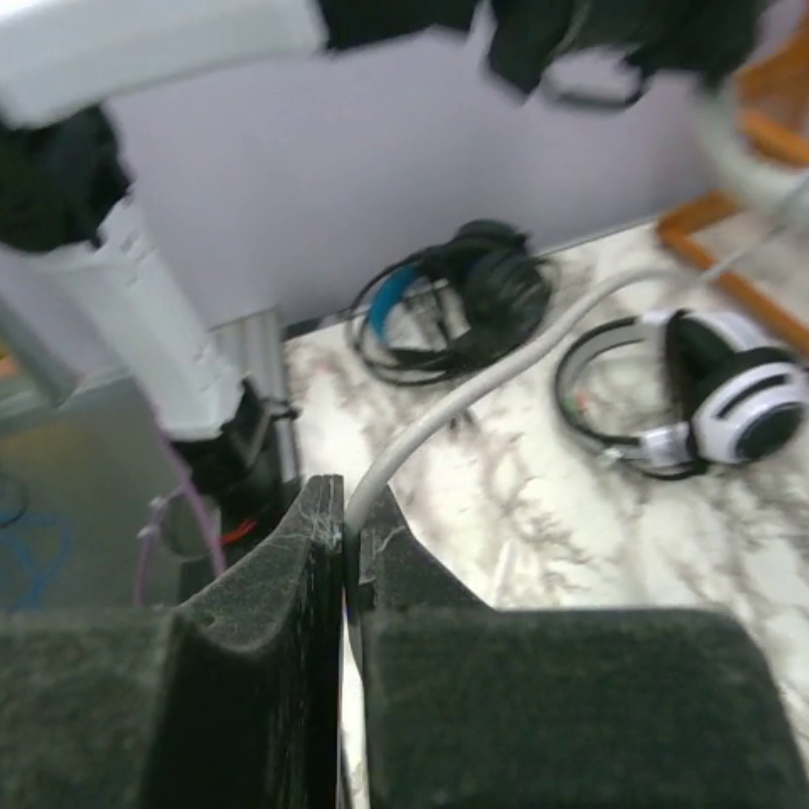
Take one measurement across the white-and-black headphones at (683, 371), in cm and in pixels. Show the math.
True span ≈ 14.5 cm
Endpoints: (683, 310), (683, 477)
Span in pixels = 477 - 310 = 167 px
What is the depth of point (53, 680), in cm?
3.1
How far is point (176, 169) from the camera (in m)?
0.71
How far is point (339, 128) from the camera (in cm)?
70.9
